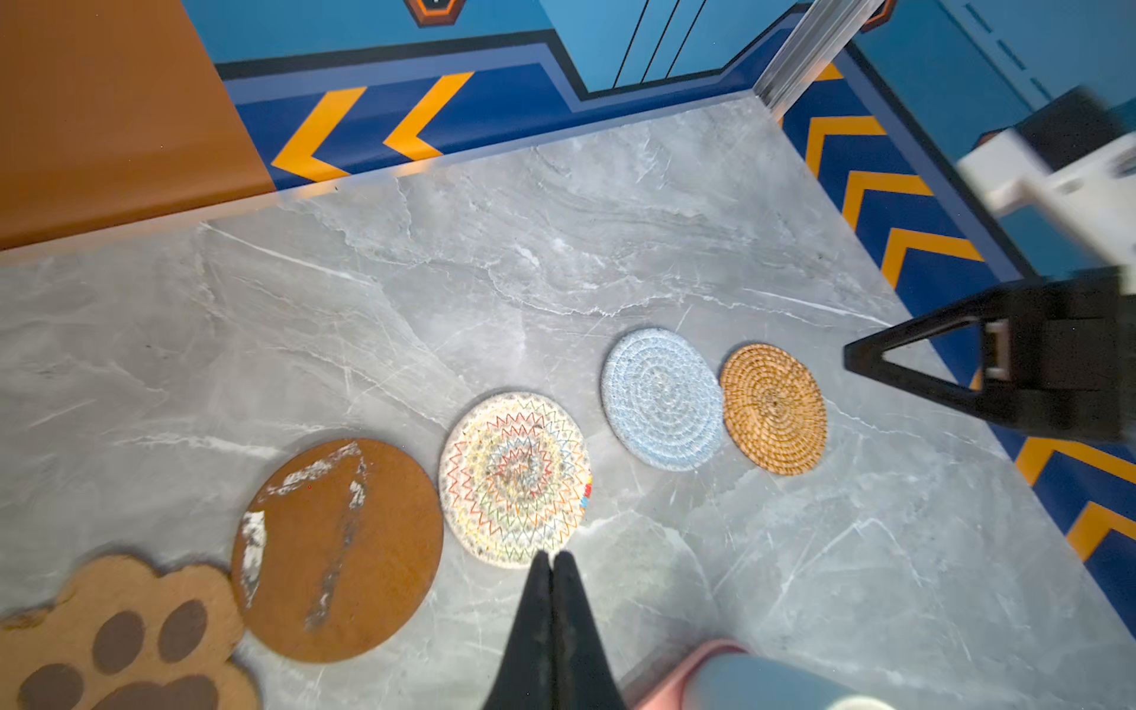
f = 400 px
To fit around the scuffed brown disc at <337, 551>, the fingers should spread 4.3 inches.
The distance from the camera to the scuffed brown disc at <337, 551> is 8.9 inches.
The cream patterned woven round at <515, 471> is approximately 4.1 inches in width.
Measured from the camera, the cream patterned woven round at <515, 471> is 10.6 inches away.
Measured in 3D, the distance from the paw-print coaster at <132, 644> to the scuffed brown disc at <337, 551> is 3.7 inches.
